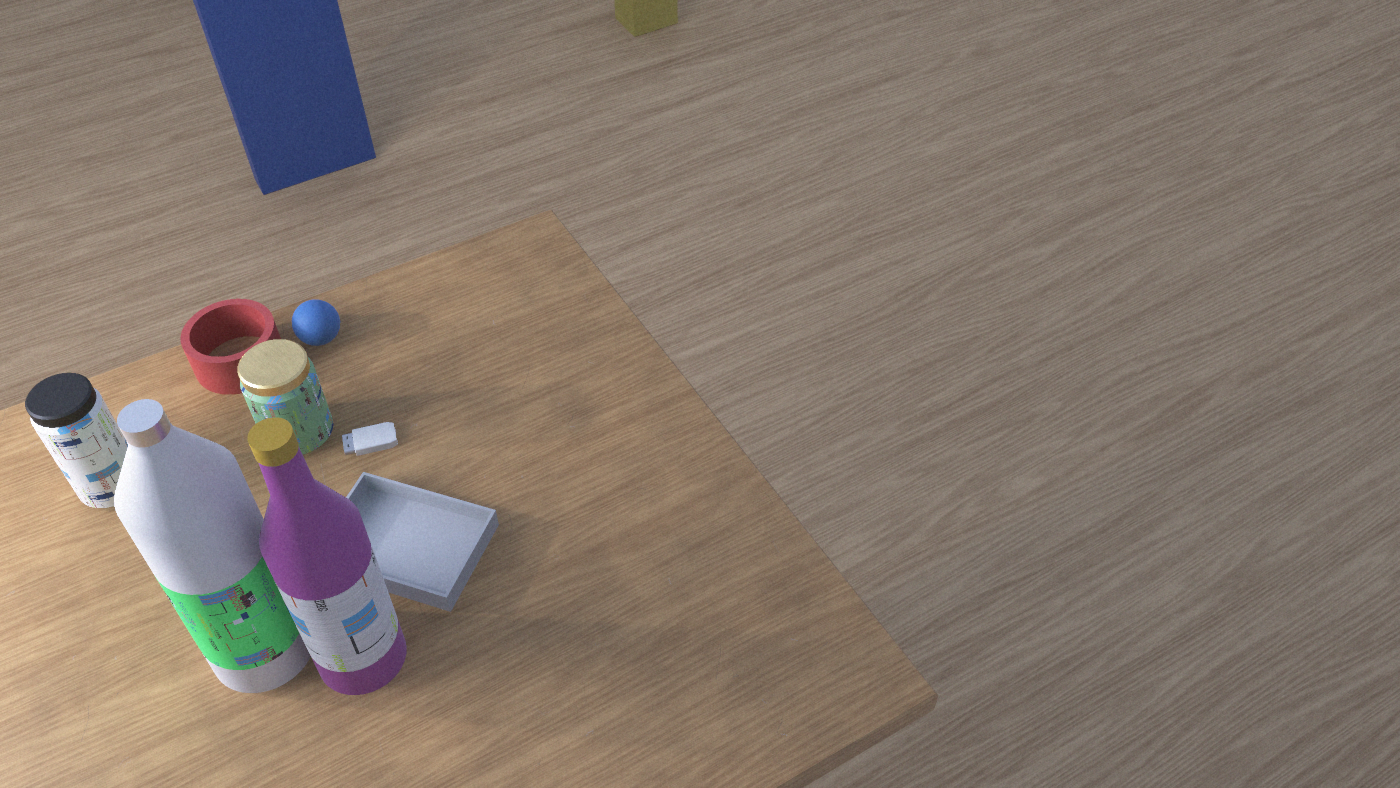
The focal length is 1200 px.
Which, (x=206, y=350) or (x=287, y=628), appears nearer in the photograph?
(x=287, y=628)

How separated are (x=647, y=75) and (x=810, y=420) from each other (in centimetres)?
113.6

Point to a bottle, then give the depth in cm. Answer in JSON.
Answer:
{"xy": [325, 569], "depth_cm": 88.3}

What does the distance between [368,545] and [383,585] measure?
0.058 meters

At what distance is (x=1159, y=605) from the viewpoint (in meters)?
1.906

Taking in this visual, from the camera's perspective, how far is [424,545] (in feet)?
3.662

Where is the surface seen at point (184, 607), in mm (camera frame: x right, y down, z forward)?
(-396, 164, 922)

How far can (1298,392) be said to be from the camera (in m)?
2.208

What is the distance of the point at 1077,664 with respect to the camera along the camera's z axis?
6.026 ft

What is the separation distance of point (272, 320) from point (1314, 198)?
2.238m

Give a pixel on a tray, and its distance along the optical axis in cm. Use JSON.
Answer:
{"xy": [422, 538], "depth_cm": 112.1}

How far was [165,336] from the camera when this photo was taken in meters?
2.301

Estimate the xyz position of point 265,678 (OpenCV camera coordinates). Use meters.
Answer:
(-0.365, 0.239, 1.007)

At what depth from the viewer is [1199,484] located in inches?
81.37

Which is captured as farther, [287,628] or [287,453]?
[287,628]

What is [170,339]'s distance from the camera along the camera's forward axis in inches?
90.38

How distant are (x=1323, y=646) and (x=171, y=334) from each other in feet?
6.866

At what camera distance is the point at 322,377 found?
1.261m

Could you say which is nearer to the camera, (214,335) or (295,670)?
(295,670)
